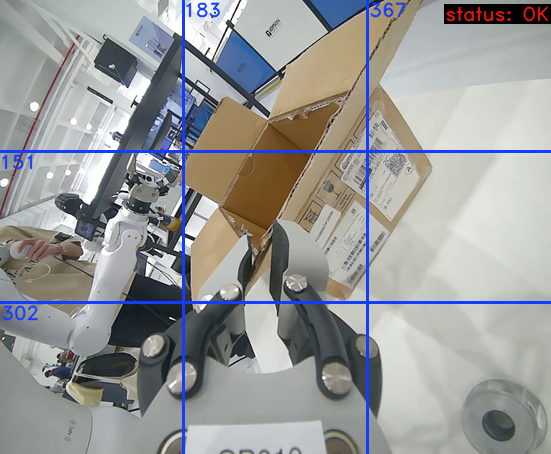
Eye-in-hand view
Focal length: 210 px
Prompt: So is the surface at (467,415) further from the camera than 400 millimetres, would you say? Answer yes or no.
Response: No

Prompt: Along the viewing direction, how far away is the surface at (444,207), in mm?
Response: Approximately 257 millimetres.

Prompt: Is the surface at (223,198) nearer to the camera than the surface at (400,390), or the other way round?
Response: Closer: the surface at (400,390)

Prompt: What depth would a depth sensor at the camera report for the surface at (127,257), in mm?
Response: That's 588 millimetres.

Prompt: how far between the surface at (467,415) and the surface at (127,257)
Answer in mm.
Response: Roughly 732 millimetres.

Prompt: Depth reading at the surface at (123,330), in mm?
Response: About 769 millimetres.

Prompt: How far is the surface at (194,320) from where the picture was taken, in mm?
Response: I'd say 72 millimetres.

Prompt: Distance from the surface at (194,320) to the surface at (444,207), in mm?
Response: roughly 311 millimetres

